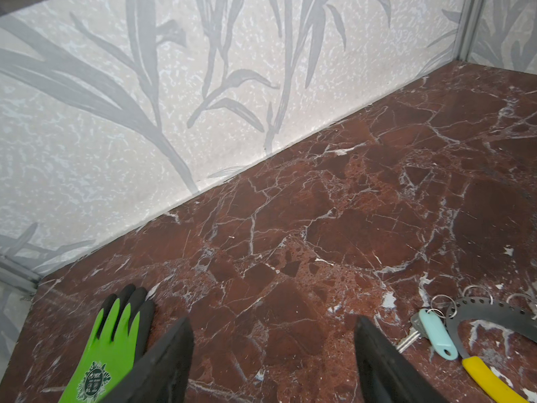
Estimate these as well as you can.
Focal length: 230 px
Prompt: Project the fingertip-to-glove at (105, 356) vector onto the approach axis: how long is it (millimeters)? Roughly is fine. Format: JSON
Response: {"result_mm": 126}

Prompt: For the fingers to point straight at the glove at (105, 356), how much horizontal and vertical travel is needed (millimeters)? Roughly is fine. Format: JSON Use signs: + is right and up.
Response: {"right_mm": -224, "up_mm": -225}

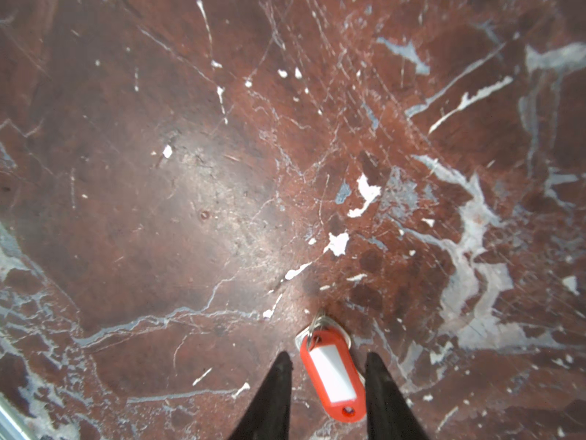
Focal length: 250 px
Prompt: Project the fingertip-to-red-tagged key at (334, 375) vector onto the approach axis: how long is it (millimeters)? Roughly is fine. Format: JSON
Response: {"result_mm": 9}

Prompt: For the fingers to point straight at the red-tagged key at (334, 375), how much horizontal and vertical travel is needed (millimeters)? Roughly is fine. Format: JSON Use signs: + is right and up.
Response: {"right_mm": 6, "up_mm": -21}

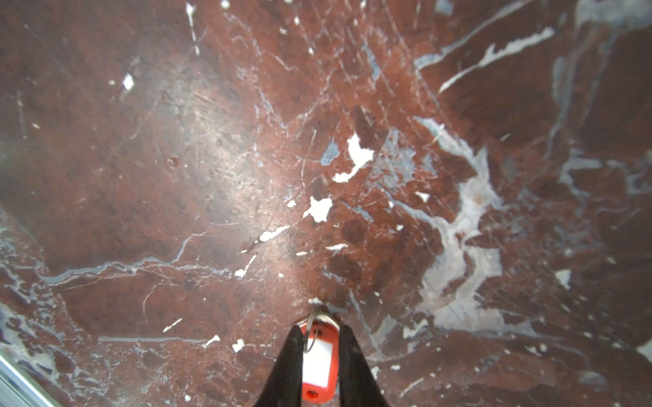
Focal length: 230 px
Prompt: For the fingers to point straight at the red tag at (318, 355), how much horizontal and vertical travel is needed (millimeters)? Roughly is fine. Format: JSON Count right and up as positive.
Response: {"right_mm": 1, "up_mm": -20}

